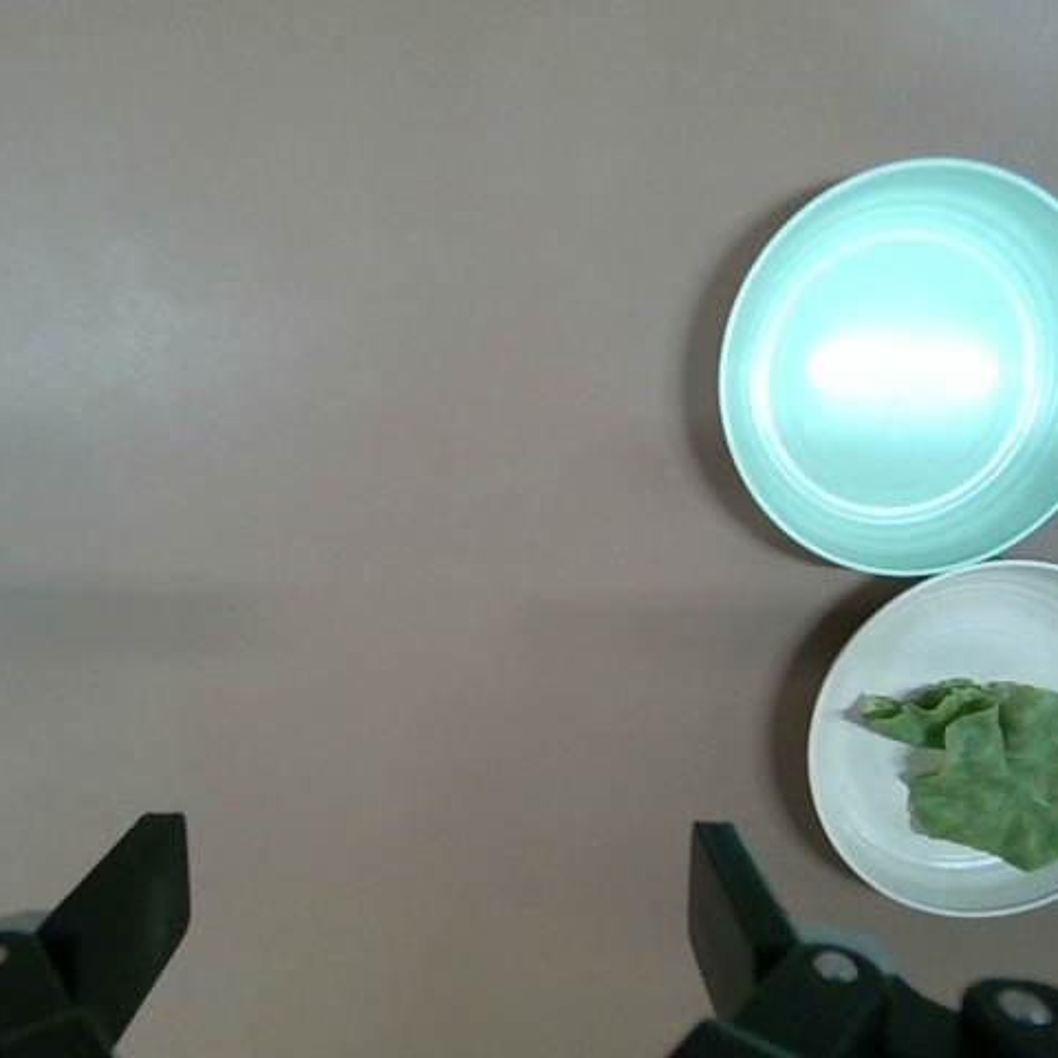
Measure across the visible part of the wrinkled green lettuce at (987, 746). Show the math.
True size: about 9.4 cm
Edges: (952, 841), (1010, 684)
Size in the image = sqrt((1010 - 952)^2 + (841 - 684)^2) = 167 px
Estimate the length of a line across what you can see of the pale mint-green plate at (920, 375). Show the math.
True size: about 20.0 cm
Edges: (921, 159), (921, 574)
Size in the image = 574 - 159 = 415 px
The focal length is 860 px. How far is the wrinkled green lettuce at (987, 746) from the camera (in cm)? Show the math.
Distance from the camera = focal length * true size / size in the image = 860 * 9.4 / 167 = 48.4 cm
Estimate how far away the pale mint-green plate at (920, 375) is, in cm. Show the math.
Distance from the camera = focal length * true size / size in the image = 860 * 20.0 / 415 = 41.4 cm
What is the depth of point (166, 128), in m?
0.410
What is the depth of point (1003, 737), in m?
0.455
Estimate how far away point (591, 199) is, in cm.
42.0
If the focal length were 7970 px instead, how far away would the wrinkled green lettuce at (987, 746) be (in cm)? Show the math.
Distance from the camera = focal length * true size / size in the image = 7970 * 9.4 / 167 = 448.6 cm
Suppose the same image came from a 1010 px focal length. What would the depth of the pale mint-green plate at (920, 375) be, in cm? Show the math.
Distance from the camera = focal length * true size / size in the image = 1010 * 20.0 / 415 = 48.7 cm
